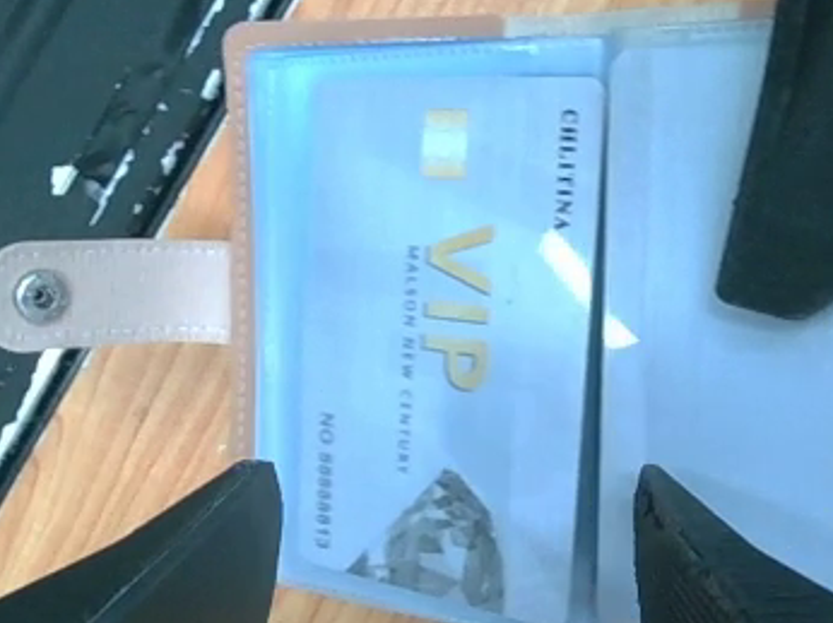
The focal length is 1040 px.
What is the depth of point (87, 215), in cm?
25.1
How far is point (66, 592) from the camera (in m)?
0.095
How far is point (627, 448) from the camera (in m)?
0.153
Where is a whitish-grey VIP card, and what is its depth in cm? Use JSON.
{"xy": [456, 167], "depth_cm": 16.4}
